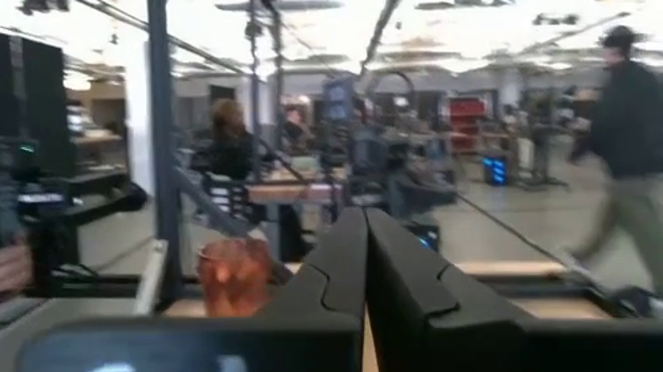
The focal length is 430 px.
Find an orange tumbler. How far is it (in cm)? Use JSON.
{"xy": [234, 265], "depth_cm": 51.9}
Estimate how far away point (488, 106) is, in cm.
431.7
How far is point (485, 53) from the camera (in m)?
4.24
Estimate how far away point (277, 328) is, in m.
0.04
